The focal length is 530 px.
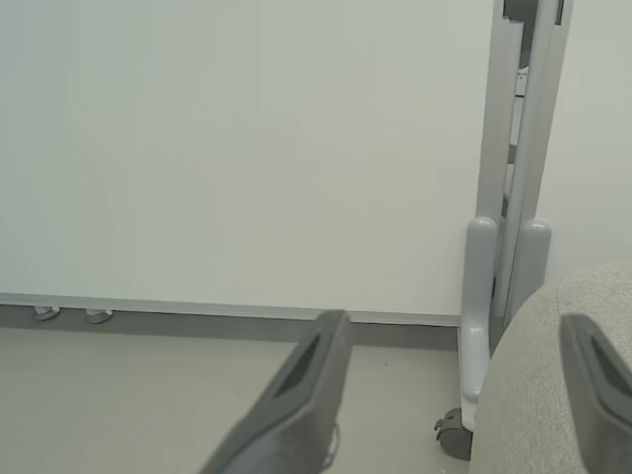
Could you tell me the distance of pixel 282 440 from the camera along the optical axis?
79 millimetres

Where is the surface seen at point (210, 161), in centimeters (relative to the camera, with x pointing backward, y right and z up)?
(-69.8, -12.3, 9.0)

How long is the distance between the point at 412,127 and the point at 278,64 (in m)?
0.163

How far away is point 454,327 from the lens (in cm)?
81.2

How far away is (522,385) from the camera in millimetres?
305

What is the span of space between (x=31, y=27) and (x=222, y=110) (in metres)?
0.216

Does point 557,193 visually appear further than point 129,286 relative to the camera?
No

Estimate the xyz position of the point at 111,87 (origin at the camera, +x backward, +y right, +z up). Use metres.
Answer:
(-0.680, -0.227, 0.169)

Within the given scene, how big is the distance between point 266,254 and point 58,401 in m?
0.334

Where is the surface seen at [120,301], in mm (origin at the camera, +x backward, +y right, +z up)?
(-831, -275, -97)

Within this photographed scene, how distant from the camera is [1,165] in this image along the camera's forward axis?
2.495ft

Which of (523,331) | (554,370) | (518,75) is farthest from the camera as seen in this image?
(518,75)

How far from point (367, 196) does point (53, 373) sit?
1.685ft

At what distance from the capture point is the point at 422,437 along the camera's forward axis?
62.7 cm

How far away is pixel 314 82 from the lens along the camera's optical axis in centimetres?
62.4

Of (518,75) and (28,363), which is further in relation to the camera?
(28,363)

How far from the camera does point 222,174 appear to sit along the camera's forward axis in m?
0.701

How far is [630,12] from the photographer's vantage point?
508 millimetres

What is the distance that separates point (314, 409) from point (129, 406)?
2.372 ft

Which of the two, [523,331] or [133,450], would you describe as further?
[133,450]

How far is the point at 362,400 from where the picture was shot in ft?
2.292

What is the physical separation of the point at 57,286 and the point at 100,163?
0.223 m

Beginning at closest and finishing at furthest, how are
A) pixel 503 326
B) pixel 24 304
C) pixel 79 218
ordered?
pixel 503 326 < pixel 79 218 < pixel 24 304
